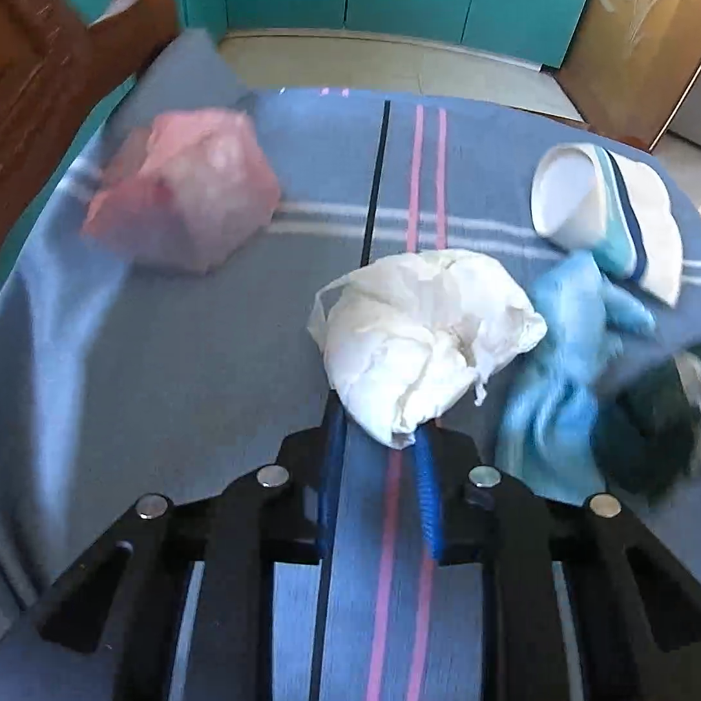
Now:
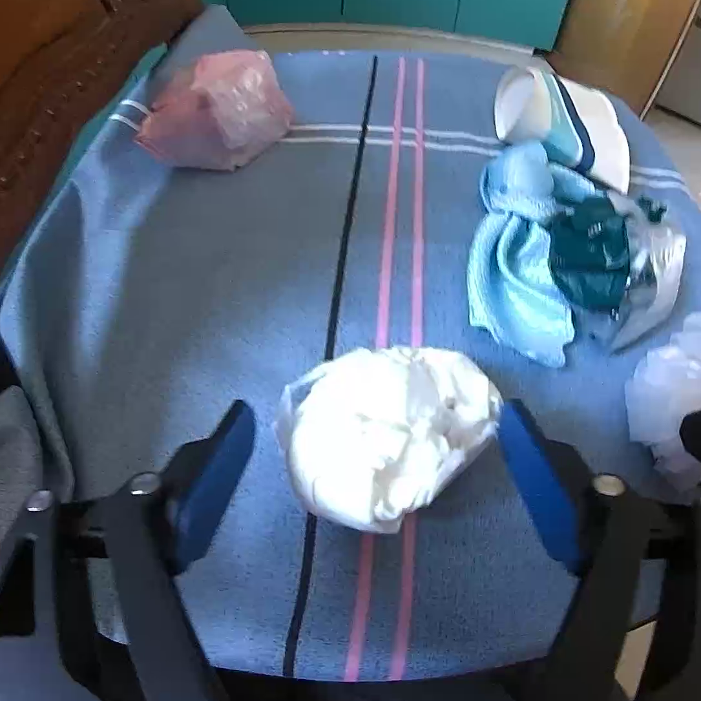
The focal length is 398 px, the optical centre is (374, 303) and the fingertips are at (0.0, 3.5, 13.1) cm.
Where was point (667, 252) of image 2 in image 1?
out of view
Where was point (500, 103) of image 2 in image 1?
[539, 184]
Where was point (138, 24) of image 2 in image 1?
[82, 69]
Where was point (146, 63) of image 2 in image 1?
[99, 113]
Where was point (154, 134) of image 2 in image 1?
[104, 225]
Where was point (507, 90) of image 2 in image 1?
[549, 167]
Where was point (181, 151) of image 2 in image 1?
[139, 245]
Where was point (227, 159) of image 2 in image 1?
[196, 259]
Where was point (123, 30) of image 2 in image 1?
[61, 80]
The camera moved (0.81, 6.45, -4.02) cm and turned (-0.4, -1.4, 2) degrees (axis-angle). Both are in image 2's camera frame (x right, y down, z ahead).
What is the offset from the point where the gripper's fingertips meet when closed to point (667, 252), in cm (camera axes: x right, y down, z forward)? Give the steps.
Match in image 1: out of view, so can't triangulate
Depth by eye ≈ 12.8 cm
Right of the camera ≈ 11.9 cm
Down from the camera ≈ -2.1 cm
From the fingertips = (right, down, depth) - fingertips = (11.9, -2.1, 12.8) - (0.0, 3.5, 13.1) = (11.9, -5.6, -0.3) cm
Is that point where the fingertips would close? no
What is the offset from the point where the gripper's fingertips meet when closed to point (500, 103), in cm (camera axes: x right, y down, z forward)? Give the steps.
Match in image 1: (539, 184)
Lens distortion: too large to triangulate
Depth by eye ≈ 23.4 cm
Right of the camera ≈ 8.5 cm
Down from the camera ≈ -13.5 cm
From the fingertips = (right, down, depth) - fingertips = (8.5, -13.5, 23.4) - (0.0, 3.5, 13.1) = (8.5, -17.0, 10.3) cm
Is that point where the fingertips would close? no
